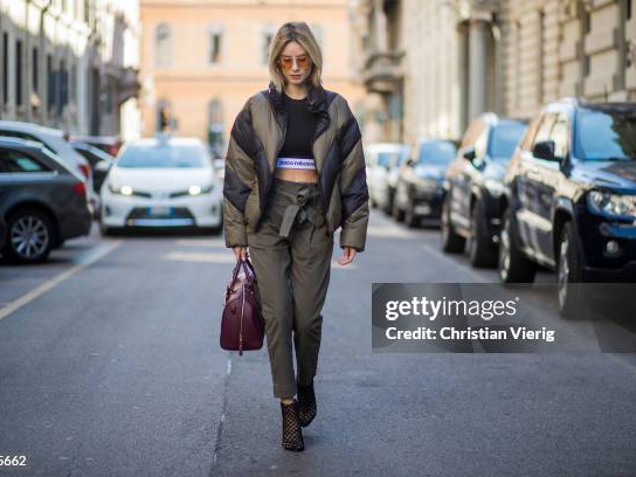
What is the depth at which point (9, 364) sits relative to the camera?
31.3 ft

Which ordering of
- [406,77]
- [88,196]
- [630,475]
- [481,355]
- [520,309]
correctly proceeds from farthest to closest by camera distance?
1. [406,77]
2. [88,196]
3. [520,309]
4. [481,355]
5. [630,475]

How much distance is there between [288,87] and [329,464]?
173 cm

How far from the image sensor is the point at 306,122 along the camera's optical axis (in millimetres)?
6926

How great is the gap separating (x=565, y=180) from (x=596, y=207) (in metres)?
0.85

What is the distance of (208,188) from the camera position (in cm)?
2349

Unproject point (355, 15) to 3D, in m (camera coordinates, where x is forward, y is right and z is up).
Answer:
(78.95, 1.98, 11.58)

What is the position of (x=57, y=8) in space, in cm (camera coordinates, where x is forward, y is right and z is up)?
(4638, -796, 703)

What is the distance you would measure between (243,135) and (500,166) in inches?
414

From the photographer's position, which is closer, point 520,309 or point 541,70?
point 520,309

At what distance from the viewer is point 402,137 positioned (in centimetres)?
6490

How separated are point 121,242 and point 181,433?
15070 millimetres

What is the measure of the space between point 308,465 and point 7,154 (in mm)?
12133

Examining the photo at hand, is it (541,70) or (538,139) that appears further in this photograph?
(541,70)

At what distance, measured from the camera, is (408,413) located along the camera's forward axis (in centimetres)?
790

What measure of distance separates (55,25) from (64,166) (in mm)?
29311

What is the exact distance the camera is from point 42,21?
4385cm

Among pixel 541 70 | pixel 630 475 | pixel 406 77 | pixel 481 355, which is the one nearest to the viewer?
pixel 630 475

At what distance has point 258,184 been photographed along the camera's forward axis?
22.6 feet

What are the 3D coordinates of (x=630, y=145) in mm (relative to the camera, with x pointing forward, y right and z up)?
(13113, 2698, 802)

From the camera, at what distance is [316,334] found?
708cm

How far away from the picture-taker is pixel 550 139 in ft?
44.8

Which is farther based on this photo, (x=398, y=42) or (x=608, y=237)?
(x=398, y=42)
